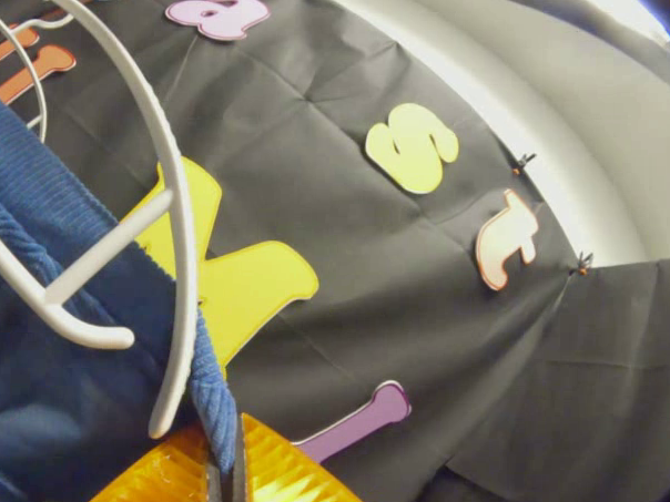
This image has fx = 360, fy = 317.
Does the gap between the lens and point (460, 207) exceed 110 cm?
no
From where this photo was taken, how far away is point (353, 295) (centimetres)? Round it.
63 cm
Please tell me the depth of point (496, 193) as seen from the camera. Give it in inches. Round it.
33 in
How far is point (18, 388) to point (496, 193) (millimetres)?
967 mm
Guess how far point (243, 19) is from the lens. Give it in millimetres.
616 mm
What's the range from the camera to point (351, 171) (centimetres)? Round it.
66 cm
